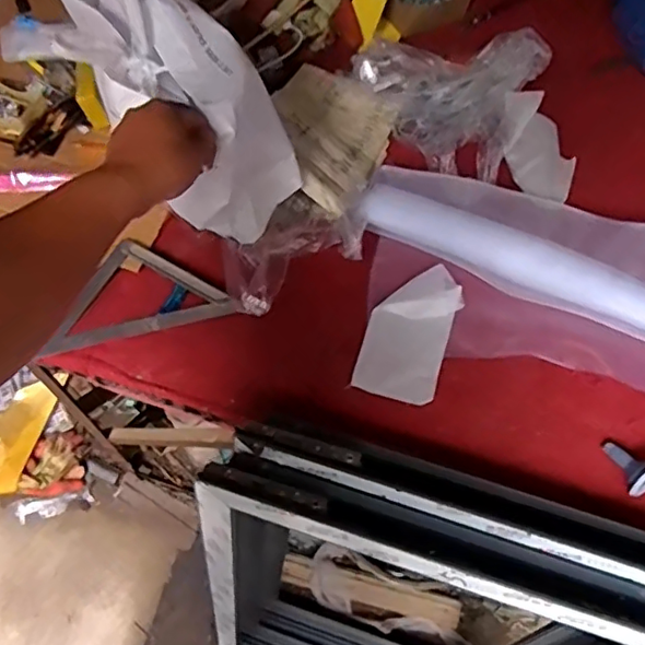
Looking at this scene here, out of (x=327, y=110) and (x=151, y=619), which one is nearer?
(x=327, y=110)

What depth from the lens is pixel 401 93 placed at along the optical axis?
99.2cm

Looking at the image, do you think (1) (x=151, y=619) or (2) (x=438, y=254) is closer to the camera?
(2) (x=438, y=254)

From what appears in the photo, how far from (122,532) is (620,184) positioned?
127.6 cm

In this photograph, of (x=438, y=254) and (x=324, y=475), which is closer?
(x=324, y=475)

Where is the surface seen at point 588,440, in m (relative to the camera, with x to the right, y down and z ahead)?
(0.330, 0.148, 0.786)

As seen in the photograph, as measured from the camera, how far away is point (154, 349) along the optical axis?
0.82 meters

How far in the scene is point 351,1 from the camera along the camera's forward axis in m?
1.06

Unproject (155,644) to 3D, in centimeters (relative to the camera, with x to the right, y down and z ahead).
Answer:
(-38.3, 74.1, 136.3)

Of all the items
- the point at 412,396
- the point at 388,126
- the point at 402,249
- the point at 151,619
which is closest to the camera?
the point at 412,396

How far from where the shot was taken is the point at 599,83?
1028mm

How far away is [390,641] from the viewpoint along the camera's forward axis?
1.36m

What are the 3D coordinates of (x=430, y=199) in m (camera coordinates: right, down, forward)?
(0.149, -0.169, 0.906)

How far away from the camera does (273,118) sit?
75.5 cm

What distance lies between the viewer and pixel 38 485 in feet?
4.92

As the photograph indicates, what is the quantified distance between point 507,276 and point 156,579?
1083mm

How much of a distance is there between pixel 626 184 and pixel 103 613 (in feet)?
4.51

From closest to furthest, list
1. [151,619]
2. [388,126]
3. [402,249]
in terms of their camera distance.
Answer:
[402,249] < [388,126] < [151,619]

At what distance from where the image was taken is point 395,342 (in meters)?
0.83

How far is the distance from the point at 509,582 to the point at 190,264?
568 mm

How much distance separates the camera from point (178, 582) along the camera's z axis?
141.7cm

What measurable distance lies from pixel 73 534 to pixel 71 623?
0.21 m

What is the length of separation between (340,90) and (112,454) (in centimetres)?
102.7
